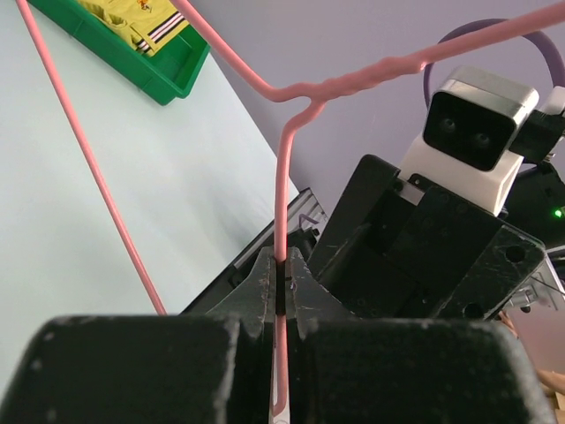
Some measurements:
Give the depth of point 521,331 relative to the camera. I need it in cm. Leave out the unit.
93.4
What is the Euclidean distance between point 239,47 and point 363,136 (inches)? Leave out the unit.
14.9
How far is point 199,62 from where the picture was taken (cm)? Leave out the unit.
69.0
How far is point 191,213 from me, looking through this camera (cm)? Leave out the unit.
60.5
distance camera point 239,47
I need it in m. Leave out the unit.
0.850
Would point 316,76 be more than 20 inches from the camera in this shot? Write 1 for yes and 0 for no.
1
